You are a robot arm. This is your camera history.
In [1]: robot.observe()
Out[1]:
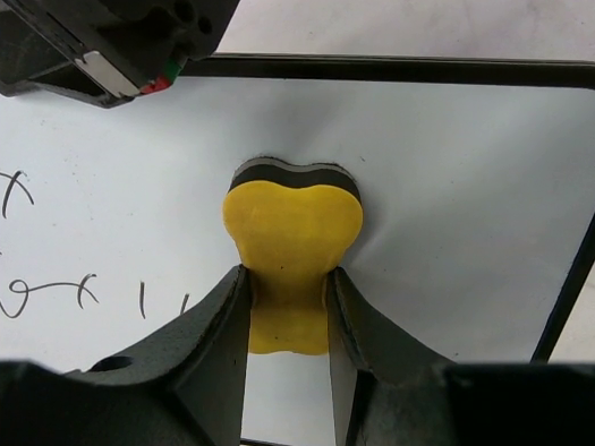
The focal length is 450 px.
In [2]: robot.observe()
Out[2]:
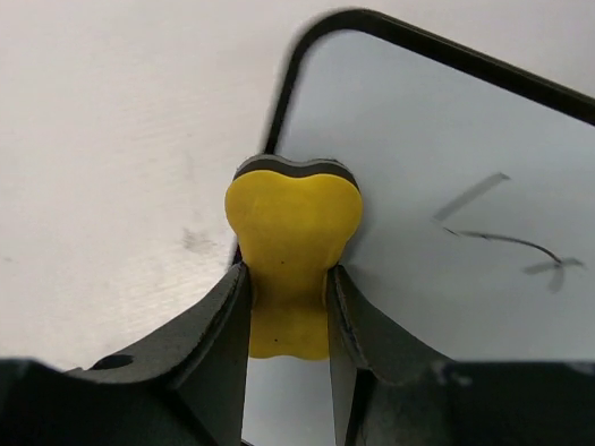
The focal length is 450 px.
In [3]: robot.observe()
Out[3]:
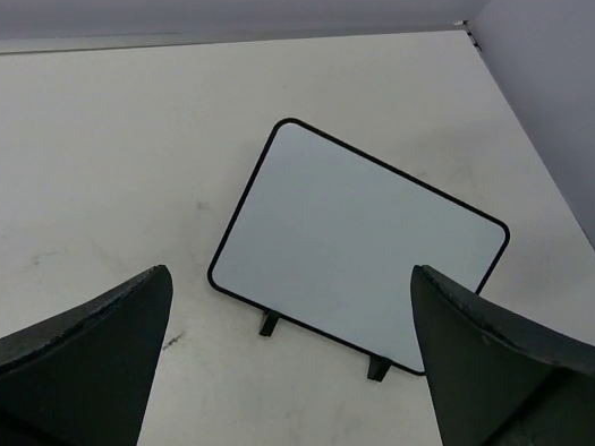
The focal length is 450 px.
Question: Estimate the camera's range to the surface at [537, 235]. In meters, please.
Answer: 0.726

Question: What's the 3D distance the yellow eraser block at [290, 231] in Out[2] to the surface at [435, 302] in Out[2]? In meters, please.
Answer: 0.058

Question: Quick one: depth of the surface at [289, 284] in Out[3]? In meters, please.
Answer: 0.519

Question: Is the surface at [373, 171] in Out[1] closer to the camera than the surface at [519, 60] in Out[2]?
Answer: yes

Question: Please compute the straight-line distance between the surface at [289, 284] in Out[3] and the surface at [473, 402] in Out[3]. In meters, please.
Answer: 0.430

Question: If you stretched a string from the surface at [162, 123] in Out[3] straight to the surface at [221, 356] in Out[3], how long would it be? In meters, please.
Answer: 0.314

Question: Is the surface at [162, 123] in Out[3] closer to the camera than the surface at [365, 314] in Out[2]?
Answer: no

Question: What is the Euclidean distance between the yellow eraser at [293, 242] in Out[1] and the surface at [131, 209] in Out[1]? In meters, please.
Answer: 0.066

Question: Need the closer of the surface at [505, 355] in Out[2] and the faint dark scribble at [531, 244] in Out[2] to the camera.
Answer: faint dark scribble at [531, 244] in Out[2]

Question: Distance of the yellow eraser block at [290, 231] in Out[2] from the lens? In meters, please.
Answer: 0.136

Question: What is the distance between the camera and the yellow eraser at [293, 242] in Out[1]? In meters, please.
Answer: 0.137

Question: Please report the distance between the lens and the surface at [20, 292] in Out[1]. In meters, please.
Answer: 0.203

